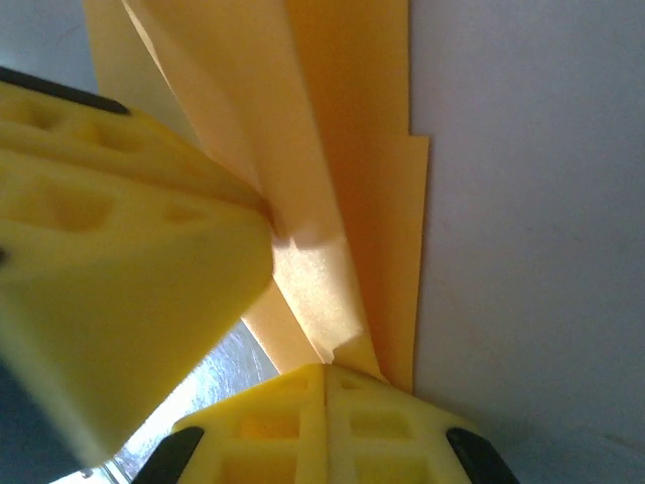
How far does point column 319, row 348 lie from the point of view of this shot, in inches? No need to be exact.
4 in

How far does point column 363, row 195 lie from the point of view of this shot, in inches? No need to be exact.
3 in

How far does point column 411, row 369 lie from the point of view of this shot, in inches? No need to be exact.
3 in

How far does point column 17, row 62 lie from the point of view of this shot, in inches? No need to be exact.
6 in

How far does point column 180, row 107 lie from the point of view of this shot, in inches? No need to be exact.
4 in

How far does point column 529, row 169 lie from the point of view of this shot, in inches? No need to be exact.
2 in

